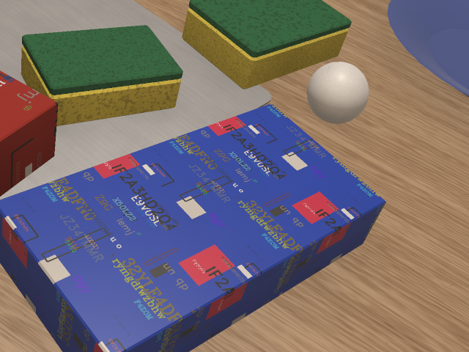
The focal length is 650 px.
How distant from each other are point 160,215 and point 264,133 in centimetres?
9.4

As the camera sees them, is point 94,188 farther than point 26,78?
No

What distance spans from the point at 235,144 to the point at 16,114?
0.378 feet

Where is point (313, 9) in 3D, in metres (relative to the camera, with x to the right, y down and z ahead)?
(0.061, -0.129, 0.507)

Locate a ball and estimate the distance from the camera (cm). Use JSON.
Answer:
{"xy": [338, 92], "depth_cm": 43.3}

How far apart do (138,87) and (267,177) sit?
4.27 inches

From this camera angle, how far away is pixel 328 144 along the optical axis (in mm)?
444

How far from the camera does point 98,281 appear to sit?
10.63 inches

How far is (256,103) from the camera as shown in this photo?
0.456 m

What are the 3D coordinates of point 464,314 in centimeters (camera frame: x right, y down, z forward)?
(12.7, 7.7, 35.9)

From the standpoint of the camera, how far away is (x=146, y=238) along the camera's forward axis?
0.963 feet

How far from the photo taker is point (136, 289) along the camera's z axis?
272mm

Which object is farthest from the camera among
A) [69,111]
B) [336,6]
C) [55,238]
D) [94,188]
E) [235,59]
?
[336,6]

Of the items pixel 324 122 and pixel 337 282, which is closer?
pixel 337 282

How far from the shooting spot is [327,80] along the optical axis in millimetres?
436

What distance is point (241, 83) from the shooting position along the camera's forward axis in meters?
0.461

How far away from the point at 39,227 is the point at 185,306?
73 mm

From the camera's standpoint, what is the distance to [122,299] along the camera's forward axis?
0.267m
